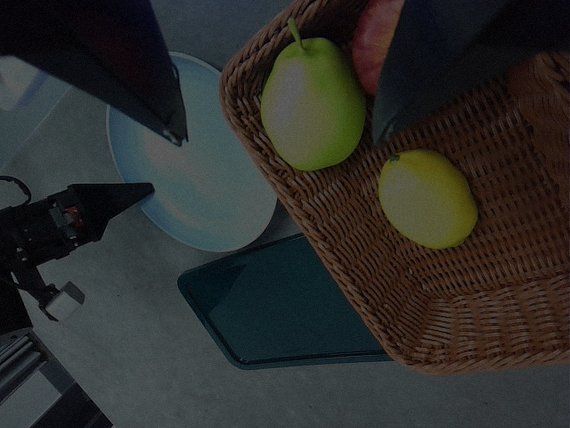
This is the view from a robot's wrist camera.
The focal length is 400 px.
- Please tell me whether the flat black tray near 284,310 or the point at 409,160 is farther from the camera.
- It's the flat black tray near 284,310.
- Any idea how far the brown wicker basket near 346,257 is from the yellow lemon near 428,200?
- Around 8.8 cm.
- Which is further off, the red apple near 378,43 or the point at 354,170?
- Probably the point at 354,170.
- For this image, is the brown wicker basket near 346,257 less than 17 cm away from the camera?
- No
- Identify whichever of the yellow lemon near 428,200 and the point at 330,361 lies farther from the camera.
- The point at 330,361, by depth.
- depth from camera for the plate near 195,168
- 42.6 cm from the camera.
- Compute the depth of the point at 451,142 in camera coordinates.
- About 29.2 cm from the camera.
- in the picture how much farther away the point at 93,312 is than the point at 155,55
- Estimated 59.8 cm.
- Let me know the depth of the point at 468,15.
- The depth is 5.2 cm.
